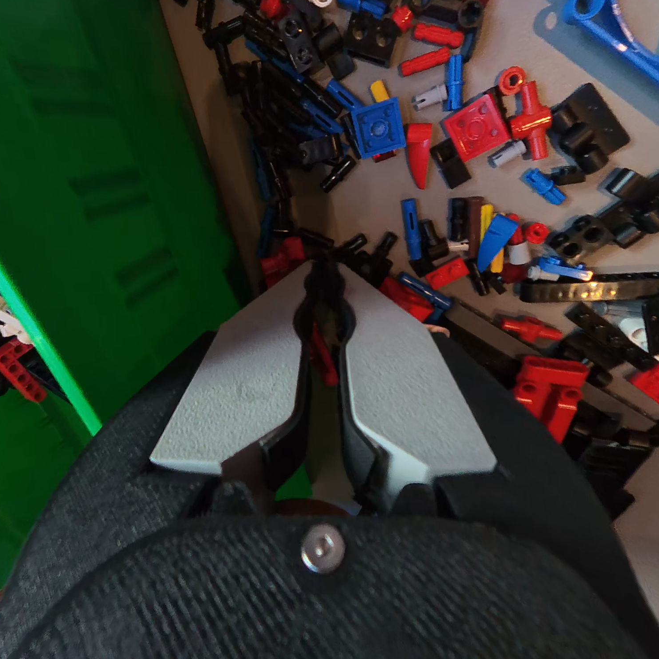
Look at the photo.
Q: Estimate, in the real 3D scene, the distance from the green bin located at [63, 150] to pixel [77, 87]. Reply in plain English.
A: That's roughly 19 mm.
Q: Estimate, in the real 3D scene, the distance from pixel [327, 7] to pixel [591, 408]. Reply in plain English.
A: That's roughly 187 mm.
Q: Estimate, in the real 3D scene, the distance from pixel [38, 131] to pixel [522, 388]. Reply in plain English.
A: That's roughly 178 mm.
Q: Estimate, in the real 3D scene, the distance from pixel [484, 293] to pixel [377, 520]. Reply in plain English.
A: That's roughly 114 mm.
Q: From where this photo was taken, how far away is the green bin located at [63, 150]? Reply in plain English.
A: The green bin located at [63, 150] sits about 75 mm away.
